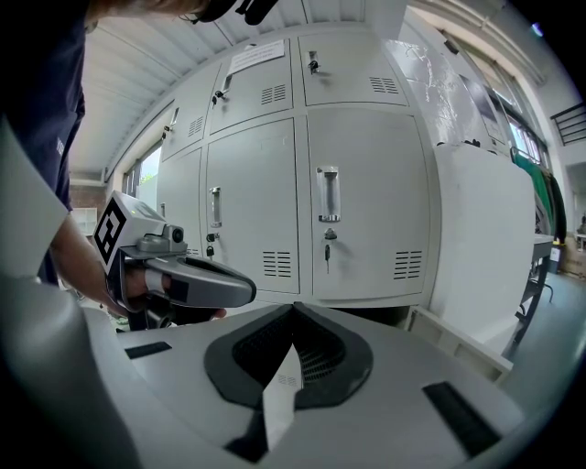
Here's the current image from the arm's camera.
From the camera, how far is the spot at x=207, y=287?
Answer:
4.0 inches
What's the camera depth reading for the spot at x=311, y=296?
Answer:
11.8 inches
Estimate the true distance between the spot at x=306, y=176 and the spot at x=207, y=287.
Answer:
10.2 inches
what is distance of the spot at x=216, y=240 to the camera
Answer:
13.8 inches
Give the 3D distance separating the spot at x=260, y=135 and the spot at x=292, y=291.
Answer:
15.1 inches
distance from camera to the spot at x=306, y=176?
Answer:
10.9 inches
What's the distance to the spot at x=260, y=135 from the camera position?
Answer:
11.4 inches
